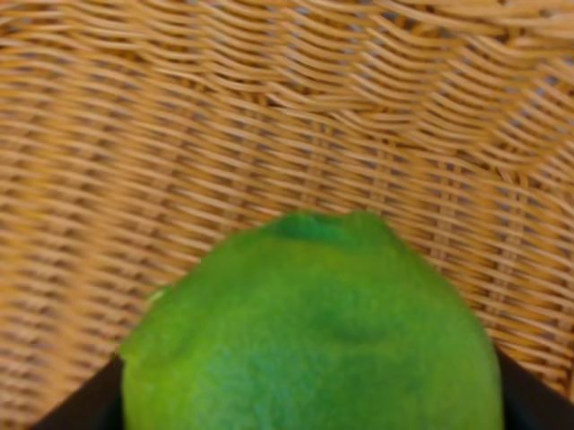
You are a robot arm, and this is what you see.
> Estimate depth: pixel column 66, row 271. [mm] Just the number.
181
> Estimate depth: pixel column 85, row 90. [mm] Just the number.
183
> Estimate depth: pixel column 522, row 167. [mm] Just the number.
188
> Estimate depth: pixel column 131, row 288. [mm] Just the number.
180
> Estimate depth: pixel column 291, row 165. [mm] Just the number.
186
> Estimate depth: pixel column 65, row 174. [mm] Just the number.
185
